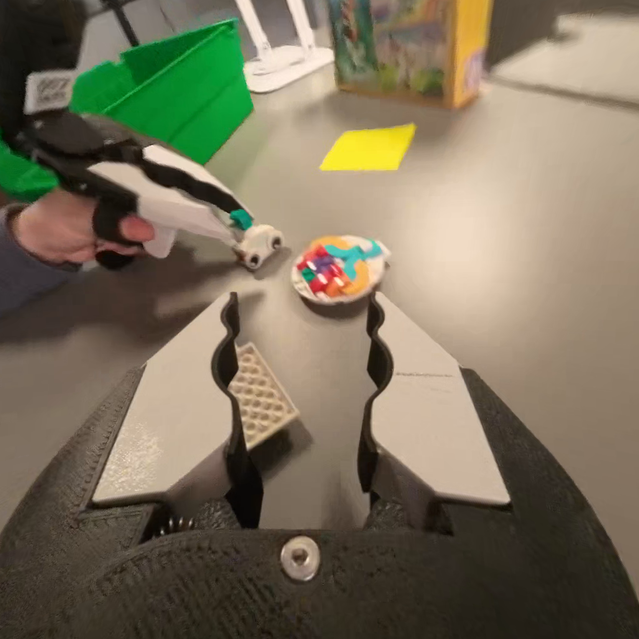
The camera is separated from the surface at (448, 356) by 3.9 inches.
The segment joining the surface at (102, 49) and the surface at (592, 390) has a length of 122.0 inches.
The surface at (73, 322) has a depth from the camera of 10.8 inches.
